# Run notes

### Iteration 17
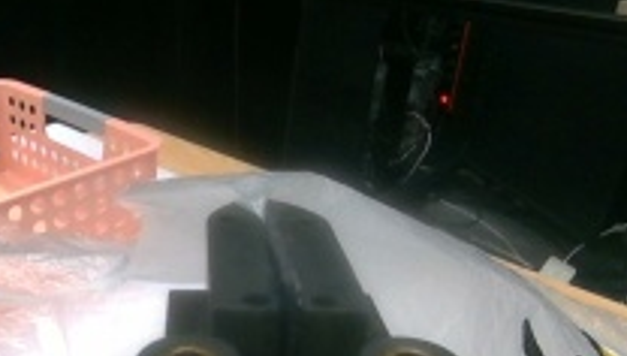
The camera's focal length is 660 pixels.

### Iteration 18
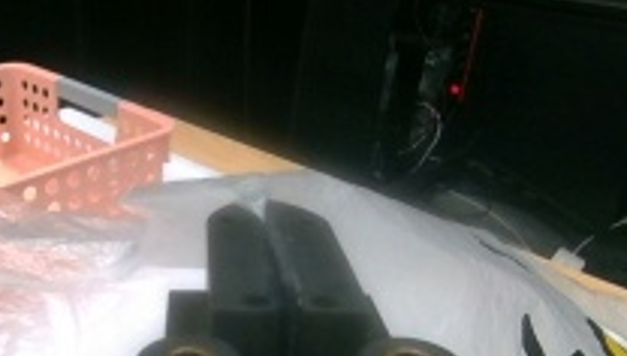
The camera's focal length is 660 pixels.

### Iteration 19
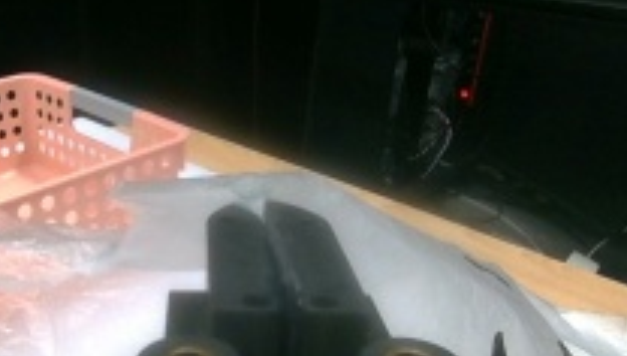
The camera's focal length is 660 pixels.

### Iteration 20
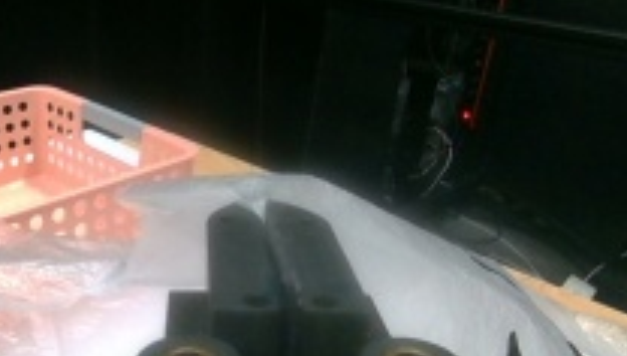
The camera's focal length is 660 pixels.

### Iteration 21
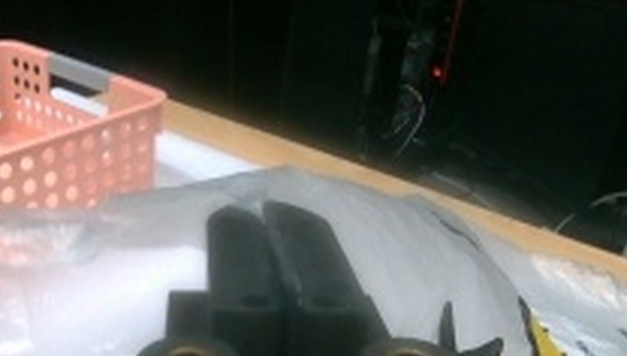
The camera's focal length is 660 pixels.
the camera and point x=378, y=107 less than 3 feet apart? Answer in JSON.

{"estimate": false}

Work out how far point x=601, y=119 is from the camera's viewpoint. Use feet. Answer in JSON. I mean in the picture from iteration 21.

{"estimate_ft": 5.8}

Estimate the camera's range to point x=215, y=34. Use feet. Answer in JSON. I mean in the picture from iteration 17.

{"estimate_ft": 4.9}

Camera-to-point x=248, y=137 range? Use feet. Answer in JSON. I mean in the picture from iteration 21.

{"estimate_ft": 2.1}

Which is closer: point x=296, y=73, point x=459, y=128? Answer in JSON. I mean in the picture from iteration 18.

{"estimate": "point x=296, y=73"}

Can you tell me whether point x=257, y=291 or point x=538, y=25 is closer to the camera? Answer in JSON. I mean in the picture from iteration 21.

{"estimate": "point x=257, y=291"}

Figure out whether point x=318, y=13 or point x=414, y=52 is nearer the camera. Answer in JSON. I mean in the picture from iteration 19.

{"estimate": "point x=318, y=13"}

